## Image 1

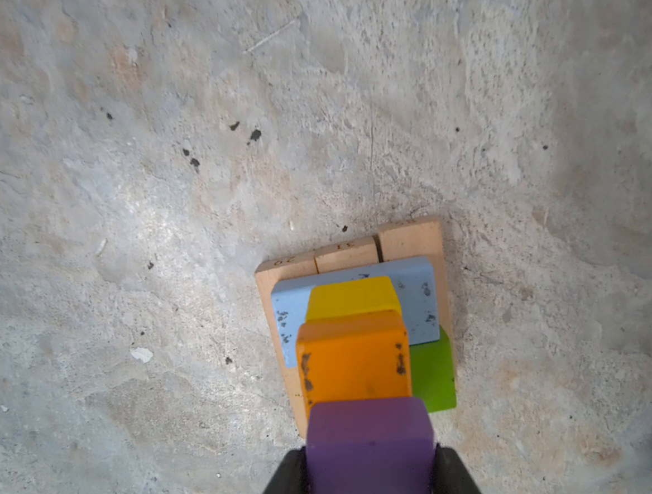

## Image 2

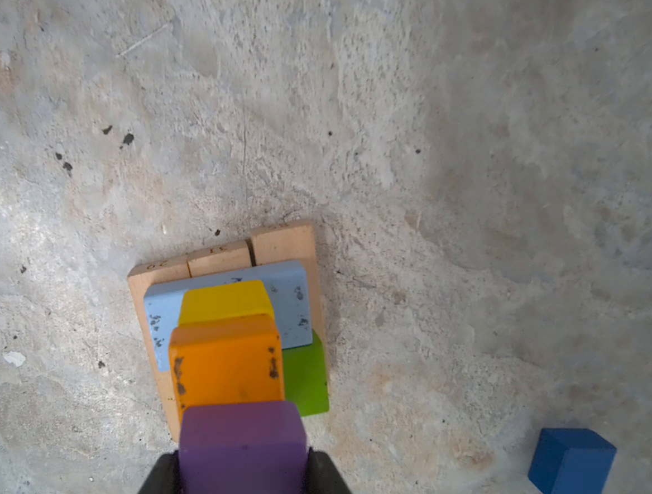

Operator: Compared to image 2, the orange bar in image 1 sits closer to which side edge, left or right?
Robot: Right.
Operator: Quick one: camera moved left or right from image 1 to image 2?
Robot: Right.
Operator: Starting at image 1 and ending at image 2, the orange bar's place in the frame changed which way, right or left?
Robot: Left.
